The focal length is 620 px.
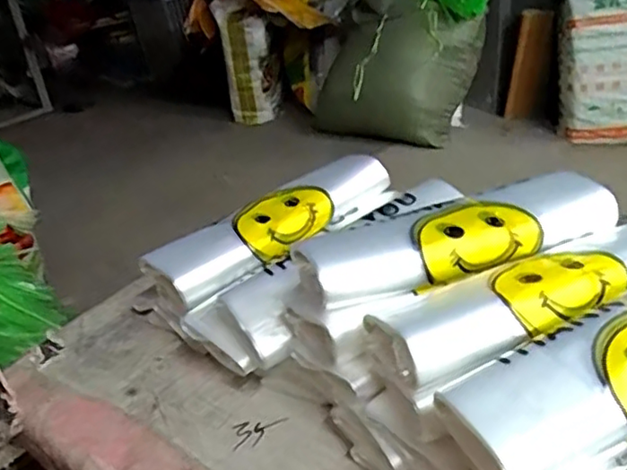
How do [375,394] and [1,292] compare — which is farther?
[1,292]

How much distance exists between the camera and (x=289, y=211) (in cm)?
72.4

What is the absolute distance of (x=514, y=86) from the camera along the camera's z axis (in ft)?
9.011

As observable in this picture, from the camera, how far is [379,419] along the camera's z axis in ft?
1.679

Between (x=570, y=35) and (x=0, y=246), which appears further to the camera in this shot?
(x=570, y=35)

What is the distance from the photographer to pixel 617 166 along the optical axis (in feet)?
8.001

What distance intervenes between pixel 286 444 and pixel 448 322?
0.218 metres

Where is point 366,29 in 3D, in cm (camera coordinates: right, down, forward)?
(20.7, -80.5, 243.1)

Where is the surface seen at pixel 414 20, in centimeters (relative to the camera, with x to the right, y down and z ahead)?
(38.8, -82.1, 236.6)

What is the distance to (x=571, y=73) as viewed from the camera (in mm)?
2484

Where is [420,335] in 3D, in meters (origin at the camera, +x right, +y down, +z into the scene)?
(0.079, 0.075, 0.457)

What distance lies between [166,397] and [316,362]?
189 millimetres

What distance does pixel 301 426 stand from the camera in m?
0.604

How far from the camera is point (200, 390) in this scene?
663 millimetres

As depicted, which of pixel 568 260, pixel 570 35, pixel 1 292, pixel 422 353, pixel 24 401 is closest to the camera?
pixel 422 353

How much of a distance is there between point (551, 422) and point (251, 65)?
2.634 metres

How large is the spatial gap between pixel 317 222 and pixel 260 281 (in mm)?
131

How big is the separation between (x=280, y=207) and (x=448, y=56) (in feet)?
6.256

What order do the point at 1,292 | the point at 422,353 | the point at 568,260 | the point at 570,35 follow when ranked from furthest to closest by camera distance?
1. the point at 570,35
2. the point at 1,292
3. the point at 568,260
4. the point at 422,353

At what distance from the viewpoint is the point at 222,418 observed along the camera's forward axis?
2.048 ft

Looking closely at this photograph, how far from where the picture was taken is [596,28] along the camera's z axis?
2.352 metres

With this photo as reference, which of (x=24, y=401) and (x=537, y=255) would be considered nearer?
(x=537, y=255)

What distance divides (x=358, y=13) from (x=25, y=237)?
160.9 cm
